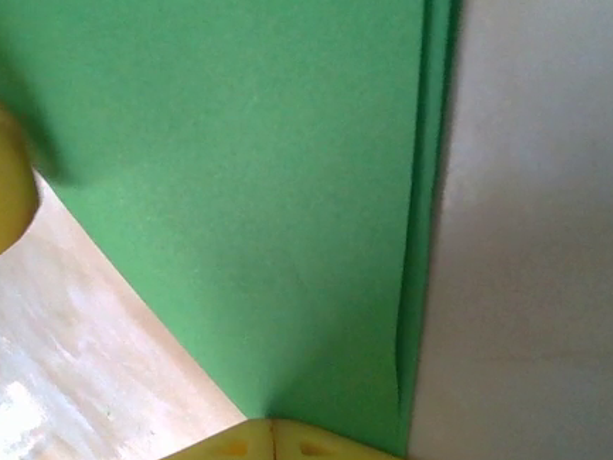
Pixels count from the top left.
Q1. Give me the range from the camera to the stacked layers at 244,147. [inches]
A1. 2.6 inches.

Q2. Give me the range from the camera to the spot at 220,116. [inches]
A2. 2.6 inches.

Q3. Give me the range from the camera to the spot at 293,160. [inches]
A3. 2.5 inches.

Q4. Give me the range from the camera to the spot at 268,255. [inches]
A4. 2.9 inches.

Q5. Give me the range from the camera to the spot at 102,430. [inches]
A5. 5.4 inches.

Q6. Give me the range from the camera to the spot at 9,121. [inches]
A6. 2.9 inches.

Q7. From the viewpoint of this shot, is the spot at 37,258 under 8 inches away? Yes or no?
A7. Yes.

